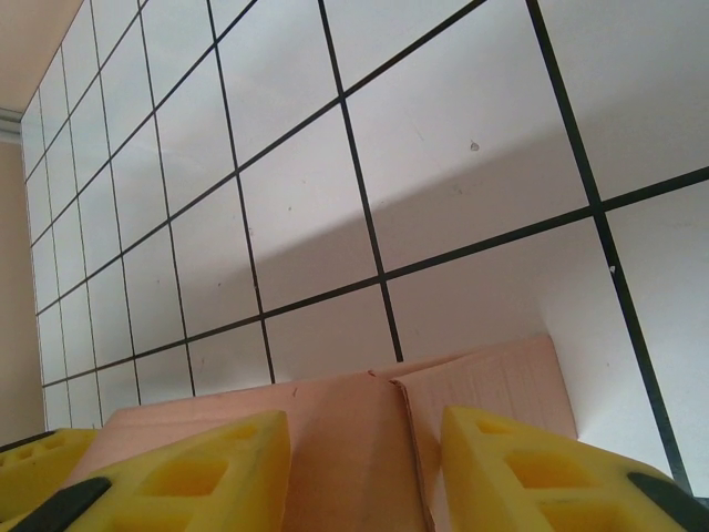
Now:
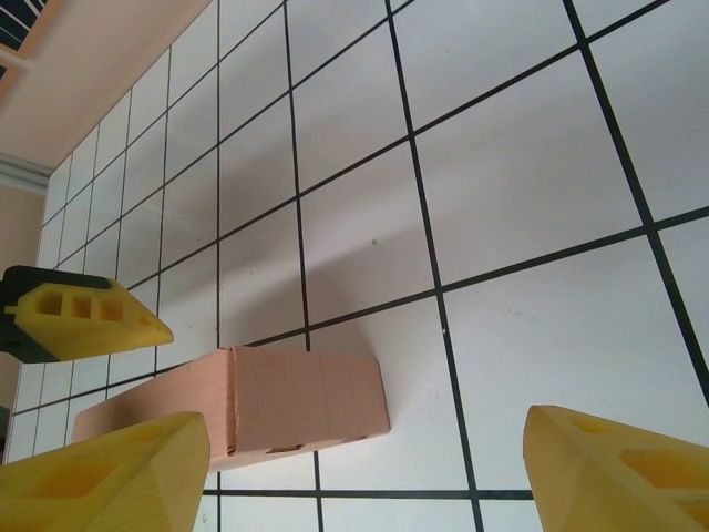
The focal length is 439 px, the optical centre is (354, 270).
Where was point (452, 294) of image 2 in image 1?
[619, 212]
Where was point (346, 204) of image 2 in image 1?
[420, 97]
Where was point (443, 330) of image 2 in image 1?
[611, 268]
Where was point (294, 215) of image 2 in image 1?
[341, 125]
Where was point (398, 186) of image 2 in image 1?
[506, 57]
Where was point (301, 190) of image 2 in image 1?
[346, 87]
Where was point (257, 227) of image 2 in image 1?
[288, 148]
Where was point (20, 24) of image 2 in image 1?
out of view
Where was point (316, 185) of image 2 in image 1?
[365, 79]
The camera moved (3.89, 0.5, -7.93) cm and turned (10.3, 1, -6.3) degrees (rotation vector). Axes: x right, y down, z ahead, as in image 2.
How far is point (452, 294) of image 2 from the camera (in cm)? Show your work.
Match in image 1: (619, 212)
Lens distortion: small
Corrected for the turn = (619, 212) rotated by (-10.3, -1, 6.3) degrees = (609, 320)
Shift in x = 609 - 452 = 157 px
Pixels from centre = 609 - 354 = 255 px
Depth = (focal length * move right - pixels from centre * move ahead) / shift = (439 * 3.89 - 255 * (-7.93)) / 157 = (1707.71 - (-2022.15)) / 157 = 3729.86 / 157 = 23.8 cm
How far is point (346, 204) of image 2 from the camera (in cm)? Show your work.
Match in image 1: (420, 97)
Lens distortion: small
Corrected for the turn = (420, 97) rotated by (-10.3, -1, 6.3) degrees = (422, 190)
Shift in x = 422 - 346 = 76 px
Pixels from centre = 422 - 354 = 68 px
Depth = (focal length * move right - pixels from centre * move ahead) / shift = (439 * 3.89 - 68 * (-7.93)) / 76 = (1707.71 - (-539.24)) / 76 = 2246.95 / 76 = 29.6 cm
